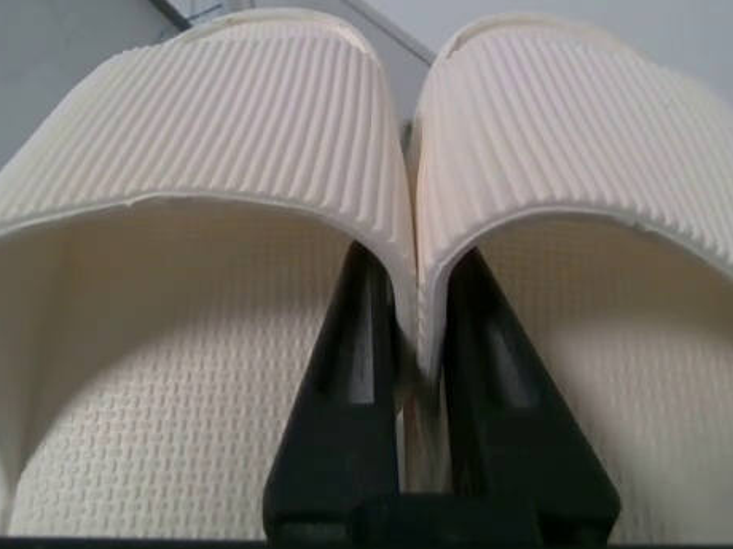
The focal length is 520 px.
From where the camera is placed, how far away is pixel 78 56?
64.29 inches

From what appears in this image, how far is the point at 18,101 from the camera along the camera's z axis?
59.38 inches

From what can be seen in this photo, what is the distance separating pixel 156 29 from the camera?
171.7cm

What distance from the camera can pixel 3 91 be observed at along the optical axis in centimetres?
151.3
